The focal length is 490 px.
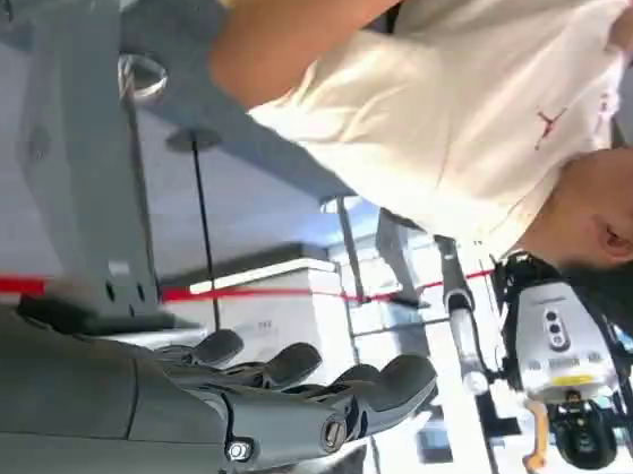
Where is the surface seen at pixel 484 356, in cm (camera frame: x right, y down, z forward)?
(58.5, 42.3, 174.6)

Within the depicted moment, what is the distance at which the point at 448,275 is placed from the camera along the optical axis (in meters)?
1.767

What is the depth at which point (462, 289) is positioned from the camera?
173.1cm

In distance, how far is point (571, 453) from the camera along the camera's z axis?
1.717 meters

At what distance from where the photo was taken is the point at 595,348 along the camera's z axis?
1602mm

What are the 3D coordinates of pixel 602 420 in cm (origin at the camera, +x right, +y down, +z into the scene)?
(96.0, 61.8, 168.4)

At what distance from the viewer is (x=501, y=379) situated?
5.678 feet

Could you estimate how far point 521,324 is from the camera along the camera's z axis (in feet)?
5.413

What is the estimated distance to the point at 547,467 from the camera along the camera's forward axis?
5.206 feet

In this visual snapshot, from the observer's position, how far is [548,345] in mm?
1622

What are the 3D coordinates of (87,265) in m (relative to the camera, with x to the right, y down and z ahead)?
(-0.497, 0.062, 1.029)

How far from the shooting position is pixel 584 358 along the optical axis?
5.248 feet
